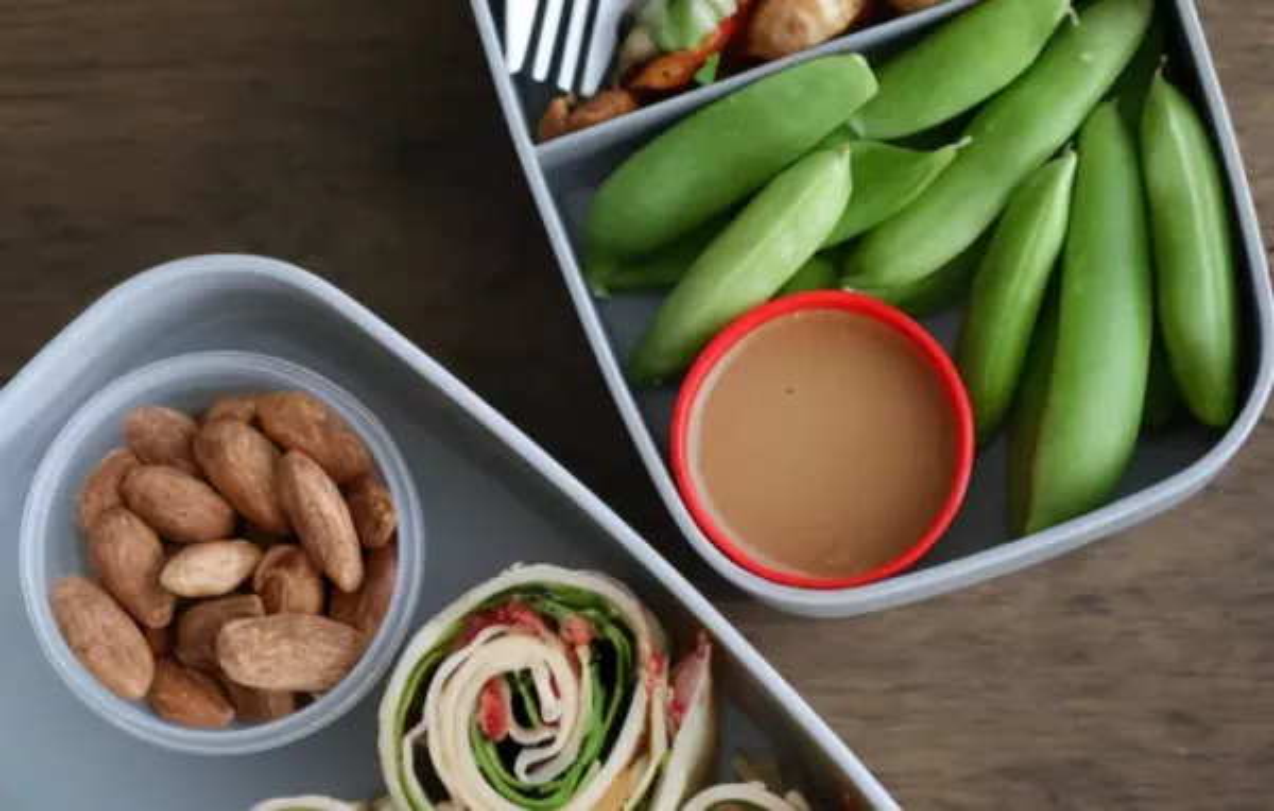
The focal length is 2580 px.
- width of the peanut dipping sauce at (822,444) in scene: 0.05 meters.
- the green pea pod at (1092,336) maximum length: 0.07 meters.
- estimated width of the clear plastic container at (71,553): 0.08 meters.
